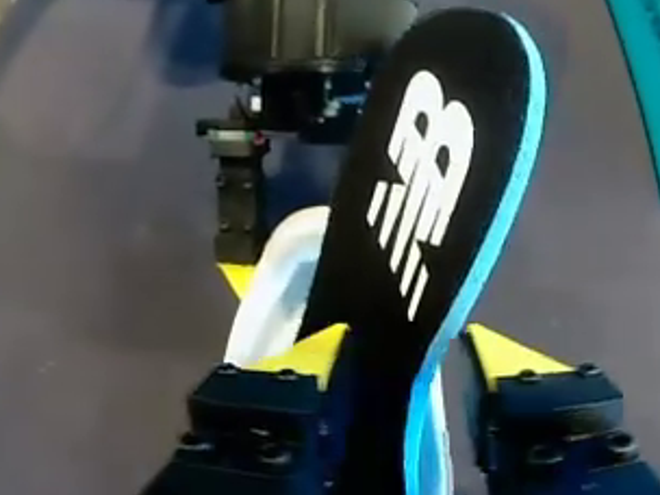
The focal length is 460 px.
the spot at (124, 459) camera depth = 0.240m.
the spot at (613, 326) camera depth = 0.248m.
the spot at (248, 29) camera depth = 0.122m.
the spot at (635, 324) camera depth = 0.247m.
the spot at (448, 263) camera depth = 0.099m.
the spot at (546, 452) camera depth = 0.071m.
